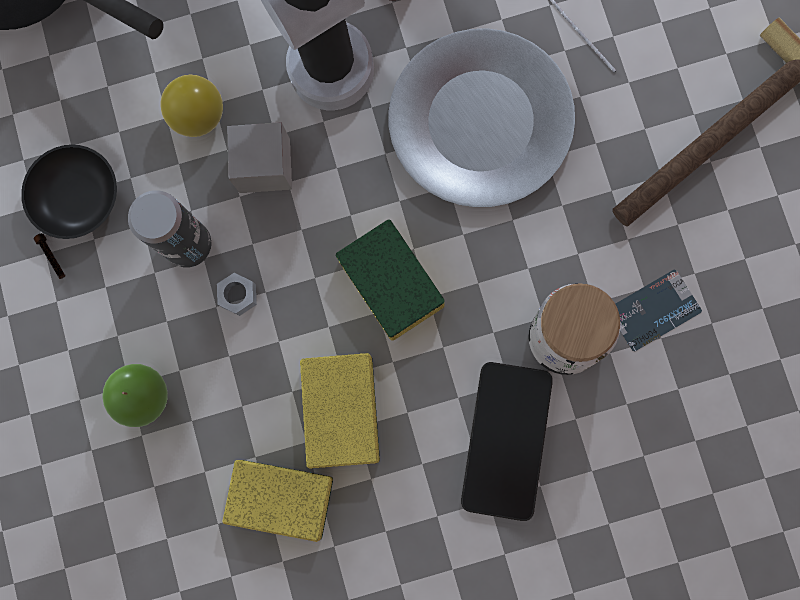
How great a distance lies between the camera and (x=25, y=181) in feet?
3.634

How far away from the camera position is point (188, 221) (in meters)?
1.010

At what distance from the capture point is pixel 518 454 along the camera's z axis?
3.455ft

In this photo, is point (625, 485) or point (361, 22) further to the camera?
point (361, 22)

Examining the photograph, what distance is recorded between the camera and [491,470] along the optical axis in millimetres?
1052

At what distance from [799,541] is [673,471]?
5.62 inches

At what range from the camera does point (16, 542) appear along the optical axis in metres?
1.072

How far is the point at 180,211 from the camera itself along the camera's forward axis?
38.75 inches

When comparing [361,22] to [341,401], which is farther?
[361,22]

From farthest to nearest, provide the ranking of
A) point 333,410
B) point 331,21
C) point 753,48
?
point 753,48
point 333,410
point 331,21

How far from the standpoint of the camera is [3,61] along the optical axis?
115.8 cm

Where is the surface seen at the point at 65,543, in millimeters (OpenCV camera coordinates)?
(-353, 257, 1070)

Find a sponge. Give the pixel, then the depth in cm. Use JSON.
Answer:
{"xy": [278, 500], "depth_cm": 104.0}

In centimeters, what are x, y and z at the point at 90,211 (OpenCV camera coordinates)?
(-34.2, -9.8, 112.1)

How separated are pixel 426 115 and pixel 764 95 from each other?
362 millimetres

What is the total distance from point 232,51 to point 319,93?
0.127 metres

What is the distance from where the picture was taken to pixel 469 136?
1.113 metres

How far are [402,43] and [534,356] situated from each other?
381mm

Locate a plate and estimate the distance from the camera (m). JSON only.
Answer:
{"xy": [481, 117], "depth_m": 1.116}
